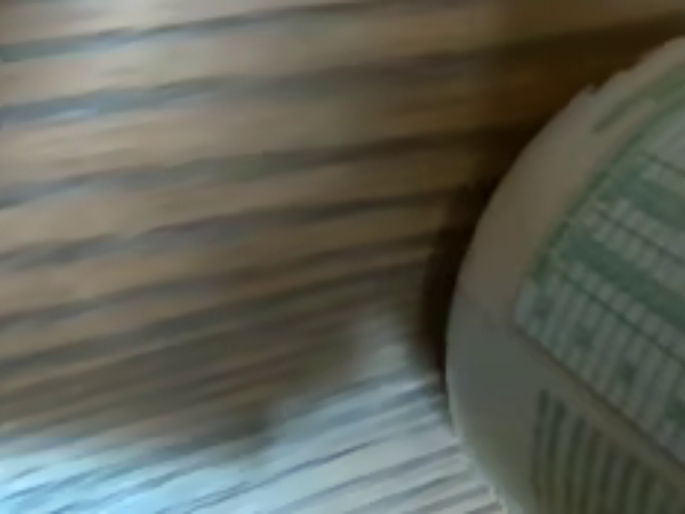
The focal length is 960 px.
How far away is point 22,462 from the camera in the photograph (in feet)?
0.31

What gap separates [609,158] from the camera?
0.297ft

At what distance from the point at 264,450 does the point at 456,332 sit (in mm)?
25

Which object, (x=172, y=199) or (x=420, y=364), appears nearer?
(x=172, y=199)

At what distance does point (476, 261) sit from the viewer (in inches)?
3.96

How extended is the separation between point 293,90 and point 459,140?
0.063 ft

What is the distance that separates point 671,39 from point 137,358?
0.219 ft

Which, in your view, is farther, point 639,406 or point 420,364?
point 420,364

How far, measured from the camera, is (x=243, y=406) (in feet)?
0.34

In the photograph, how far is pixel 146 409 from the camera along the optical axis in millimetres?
98

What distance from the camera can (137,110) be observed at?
0.09 m

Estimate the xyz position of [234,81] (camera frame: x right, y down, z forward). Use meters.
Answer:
(-0.009, -0.015, 0.088)

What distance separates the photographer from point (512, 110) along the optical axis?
0.10 m

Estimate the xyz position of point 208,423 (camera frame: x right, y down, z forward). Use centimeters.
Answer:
(-1.4, 1.7, 10.2)

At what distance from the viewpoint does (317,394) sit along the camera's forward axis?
10.6cm

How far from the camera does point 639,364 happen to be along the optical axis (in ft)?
0.26

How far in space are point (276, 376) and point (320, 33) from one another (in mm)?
36

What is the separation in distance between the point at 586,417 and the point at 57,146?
0.05 meters

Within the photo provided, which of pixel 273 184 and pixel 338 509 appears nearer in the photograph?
pixel 273 184

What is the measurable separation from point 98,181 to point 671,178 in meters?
0.05

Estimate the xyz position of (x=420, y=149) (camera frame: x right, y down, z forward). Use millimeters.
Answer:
(8, -11, 98)
